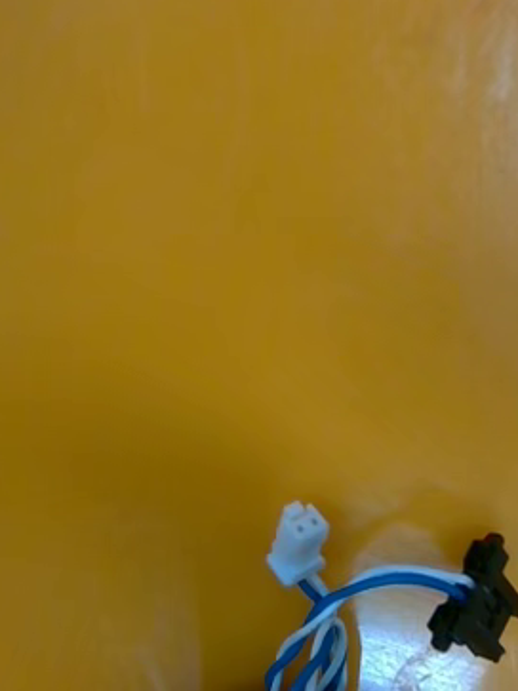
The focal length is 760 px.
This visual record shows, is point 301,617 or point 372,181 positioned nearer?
point 372,181

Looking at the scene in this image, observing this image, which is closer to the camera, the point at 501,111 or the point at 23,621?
the point at 501,111

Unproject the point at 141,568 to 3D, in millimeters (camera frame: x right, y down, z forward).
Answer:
(-15, 28, 95)

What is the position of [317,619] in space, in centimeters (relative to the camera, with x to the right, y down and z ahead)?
(0.7, 3.5, 9.5)

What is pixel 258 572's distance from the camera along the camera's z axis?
0.10 metres

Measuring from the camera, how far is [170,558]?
0.309ft

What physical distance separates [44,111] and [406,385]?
4.8cm

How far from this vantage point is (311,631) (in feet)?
0.31

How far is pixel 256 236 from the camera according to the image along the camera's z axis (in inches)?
3.08

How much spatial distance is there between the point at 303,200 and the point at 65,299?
0.03 metres

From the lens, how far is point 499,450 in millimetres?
89

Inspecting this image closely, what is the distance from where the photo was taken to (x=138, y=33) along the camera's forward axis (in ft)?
0.23

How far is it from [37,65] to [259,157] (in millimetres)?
23

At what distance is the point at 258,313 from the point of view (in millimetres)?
82

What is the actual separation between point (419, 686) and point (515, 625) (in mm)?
16

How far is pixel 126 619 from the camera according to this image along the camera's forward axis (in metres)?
0.10

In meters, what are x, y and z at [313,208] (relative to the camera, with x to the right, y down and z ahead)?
(0.006, -0.014, 0.077)

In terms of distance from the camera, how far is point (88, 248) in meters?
0.08

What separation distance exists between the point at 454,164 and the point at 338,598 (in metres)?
0.06
